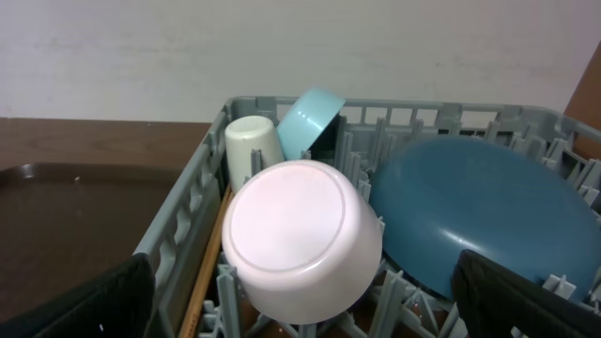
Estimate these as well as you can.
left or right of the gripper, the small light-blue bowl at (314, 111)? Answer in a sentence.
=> In the photo, the small light-blue bowl at (314, 111) is found to the right of the gripper.
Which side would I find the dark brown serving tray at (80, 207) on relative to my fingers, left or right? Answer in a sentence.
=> To center on the dark brown serving tray at (80, 207), the arm must translate left.
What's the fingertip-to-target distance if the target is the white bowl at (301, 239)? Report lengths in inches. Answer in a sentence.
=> The separation between the fingertips and the white bowl at (301, 239) measures 3.4 in.
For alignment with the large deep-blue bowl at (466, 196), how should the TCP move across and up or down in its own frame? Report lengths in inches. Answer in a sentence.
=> The alignment correction needed for the large deep-blue bowl at (466, 196) in the end effector's frame is 5.7 in to the right and 2.4 in down.
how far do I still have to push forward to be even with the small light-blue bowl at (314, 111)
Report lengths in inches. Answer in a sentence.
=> Along the tool axis, the small light-blue bowl at (314, 111) sits beyond the tool tip by 12.0 in.
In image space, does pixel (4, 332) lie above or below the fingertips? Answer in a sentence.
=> In the shot, pixel (4, 332) is below the fingertips.
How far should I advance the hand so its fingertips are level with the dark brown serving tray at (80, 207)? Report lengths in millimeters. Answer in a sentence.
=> The fingertips would come level with the dark brown serving tray at (80, 207) after a forward move of 245 mm.
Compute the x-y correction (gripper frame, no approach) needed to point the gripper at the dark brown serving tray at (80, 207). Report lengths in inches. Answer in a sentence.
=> The alignment correction needed for the dark brown serving tray at (80, 207) in the end effector's frame is 10.6 in to the left and 5.1 in down.
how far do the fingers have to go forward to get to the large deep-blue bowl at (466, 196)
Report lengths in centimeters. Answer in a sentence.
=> The forward distance from the fingertips along the tool axis to the large deep-blue bowl at (466, 196) is 15.7 cm.
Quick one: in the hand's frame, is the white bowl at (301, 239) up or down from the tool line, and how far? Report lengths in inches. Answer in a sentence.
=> The gripper's vertical error to the white bowl at (301, 239), expressed in its own frame, is 1.7 in down.
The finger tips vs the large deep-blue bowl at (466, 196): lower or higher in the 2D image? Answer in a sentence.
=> The finger tips are lower in the 2D image.
